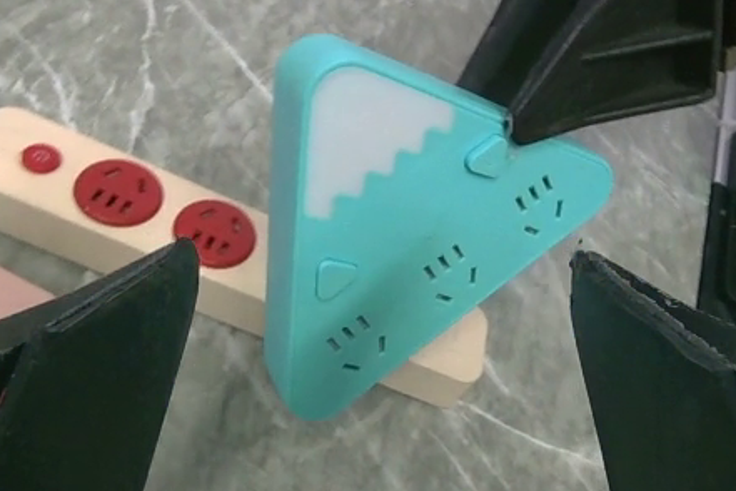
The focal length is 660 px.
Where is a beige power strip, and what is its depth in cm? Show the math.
Location: (17, 164)
Edge pixels: (95, 269), (139, 161)
Apparent size = sqrt((139 - 95)^2 + (269 - 161)^2) = 117 px
True size ≈ 5.1 cm
Depth = focal length * true size / apparent size = 660 * 5.1 / 117 = 28.8 cm
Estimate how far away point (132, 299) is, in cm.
11.6
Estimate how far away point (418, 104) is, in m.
0.200
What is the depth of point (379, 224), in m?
0.212
